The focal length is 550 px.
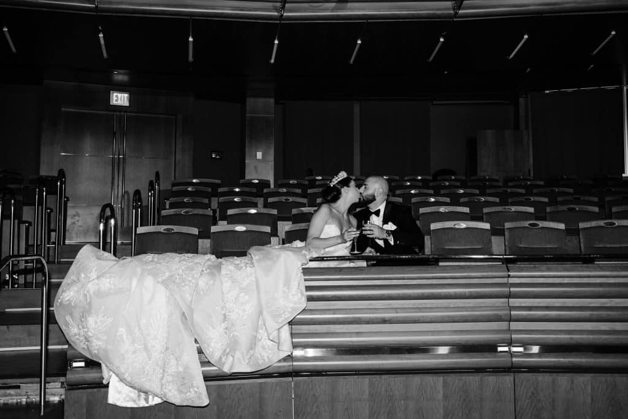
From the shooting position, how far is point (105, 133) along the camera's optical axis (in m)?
11.4

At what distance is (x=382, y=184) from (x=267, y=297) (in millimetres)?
2160

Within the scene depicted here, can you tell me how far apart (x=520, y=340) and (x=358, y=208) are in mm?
2112

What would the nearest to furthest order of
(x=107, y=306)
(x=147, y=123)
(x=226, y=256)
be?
(x=107, y=306) < (x=226, y=256) < (x=147, y=123)

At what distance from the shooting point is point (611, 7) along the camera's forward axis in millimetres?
8117

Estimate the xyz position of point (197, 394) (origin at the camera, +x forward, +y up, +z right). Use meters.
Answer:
(2.52, -0.84, -0.53)

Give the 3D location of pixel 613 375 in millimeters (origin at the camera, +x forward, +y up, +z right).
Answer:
(2645, -793, 1429)

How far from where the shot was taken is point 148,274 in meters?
2.61

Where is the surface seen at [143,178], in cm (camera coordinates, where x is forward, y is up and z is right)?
(1161, 64, -358)

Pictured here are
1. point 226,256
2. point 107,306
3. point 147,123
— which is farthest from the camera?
point 147,123

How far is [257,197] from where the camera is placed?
7816 mm

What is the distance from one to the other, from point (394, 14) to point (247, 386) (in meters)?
7.14

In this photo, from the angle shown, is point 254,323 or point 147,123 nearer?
point 254,323

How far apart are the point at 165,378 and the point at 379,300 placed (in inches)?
42.0

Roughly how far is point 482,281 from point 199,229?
11.0 feet

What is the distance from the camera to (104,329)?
251 centimetres

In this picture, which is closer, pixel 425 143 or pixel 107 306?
pixel 107 306

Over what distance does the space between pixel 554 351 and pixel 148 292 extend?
6.49 feet

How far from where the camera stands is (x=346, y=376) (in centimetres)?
266

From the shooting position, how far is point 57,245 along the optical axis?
509 centimetres

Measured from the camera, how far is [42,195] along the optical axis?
512cm

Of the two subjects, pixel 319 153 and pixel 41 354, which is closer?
pixel 41 354

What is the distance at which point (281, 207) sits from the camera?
268 inches
